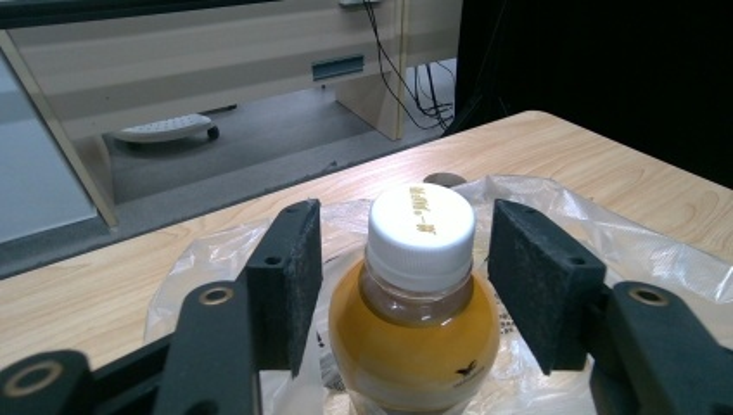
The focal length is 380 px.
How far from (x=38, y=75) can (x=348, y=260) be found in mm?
1189

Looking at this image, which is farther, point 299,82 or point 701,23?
point 299,82

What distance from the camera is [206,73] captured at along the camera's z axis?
1183 millimetres

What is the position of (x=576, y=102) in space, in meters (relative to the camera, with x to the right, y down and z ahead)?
(0.757, -0.380, 1.348)

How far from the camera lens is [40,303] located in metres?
0.28

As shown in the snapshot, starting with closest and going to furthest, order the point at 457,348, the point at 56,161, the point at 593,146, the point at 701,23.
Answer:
1. the point at 457,348
2. the point at 593,146
3. the point at 701,23
4. the point at 56,161

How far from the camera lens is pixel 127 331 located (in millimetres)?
264

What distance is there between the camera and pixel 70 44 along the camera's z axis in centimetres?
97.7

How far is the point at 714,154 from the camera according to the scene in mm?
1044

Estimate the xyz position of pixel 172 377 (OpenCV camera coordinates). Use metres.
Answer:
(-0.025, 0.022, 0.048)

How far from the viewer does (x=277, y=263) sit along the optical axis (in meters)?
0.07

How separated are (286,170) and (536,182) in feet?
4.50

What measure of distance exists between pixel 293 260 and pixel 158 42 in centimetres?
125.5

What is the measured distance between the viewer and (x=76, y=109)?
1057mm

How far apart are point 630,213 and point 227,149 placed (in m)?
1.60

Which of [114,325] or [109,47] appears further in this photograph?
[109,47]

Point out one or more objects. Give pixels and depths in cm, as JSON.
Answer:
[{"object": "ribbed white screw cap", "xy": [420, 222], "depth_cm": 10.0}]

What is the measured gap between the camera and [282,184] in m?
1.47
